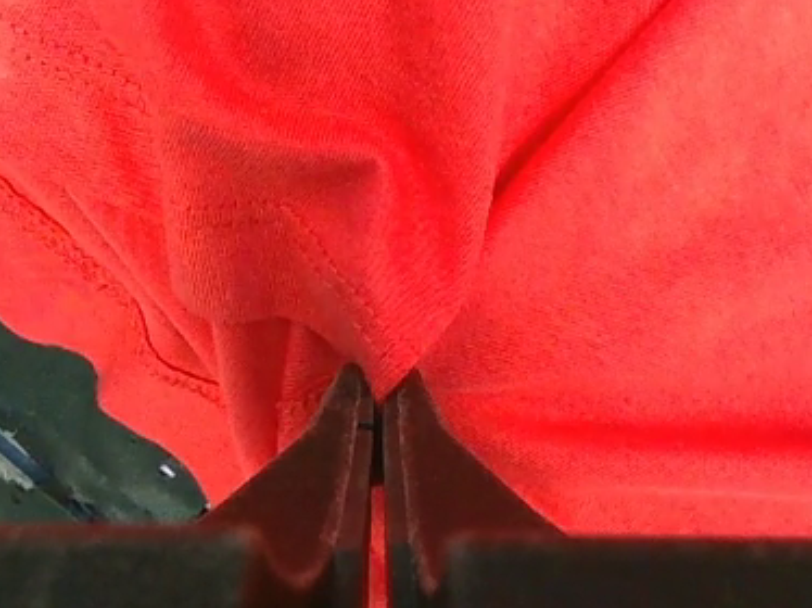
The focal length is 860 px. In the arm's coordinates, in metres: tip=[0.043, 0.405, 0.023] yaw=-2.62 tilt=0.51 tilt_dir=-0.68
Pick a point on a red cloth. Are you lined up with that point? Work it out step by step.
Red cloth: at (622, 90)
Where the gripper would land: (381, 384)
Offset right in the picture ≈ 0.035 m
Offset up in the picture ≈ 0.053 m
Picture right, in the arm's axes = (cos(yaw), sin(yaw)) = (cos(-2.62), sin(-2.62)) = (-0.867, -0.498)
Picture up, in the arm's axes = (-sin(yaw), cos(yaw)) = (0.498, -0.867)
Move = offset right × picture right + offset up × picture up = 0.035 × (-0.867, -0.498) + 0.053 × (0.498, -0.867) = (-0.004, -0.063) m
Target = tip + move = (0.043, 0.405) + (-0.004, -0.063) = (0.039, 0.342) m
Length of the move = √((-0.004)² + (-0.063)²) = 0.063 m
Lined up (within 0.02 m)? 0.063 ≥ 0.02, so no
